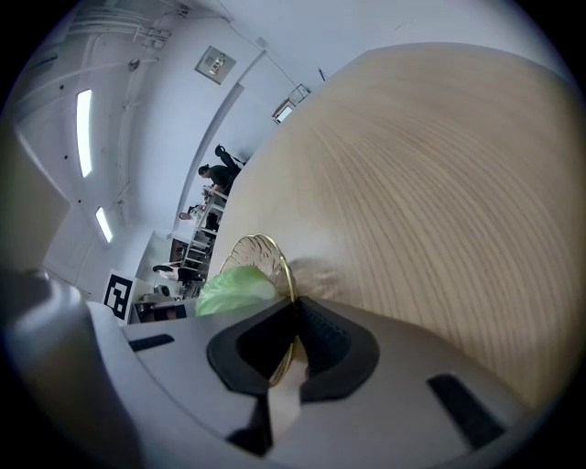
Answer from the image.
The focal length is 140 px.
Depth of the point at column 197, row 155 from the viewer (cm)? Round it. 230 cm.
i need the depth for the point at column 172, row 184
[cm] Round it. 262 cm.
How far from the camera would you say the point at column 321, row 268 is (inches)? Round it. 7 in.
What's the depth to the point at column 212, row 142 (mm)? 2198 mm.
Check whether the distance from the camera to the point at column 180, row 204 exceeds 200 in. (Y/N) N.
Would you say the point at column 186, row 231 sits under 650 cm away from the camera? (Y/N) Y.
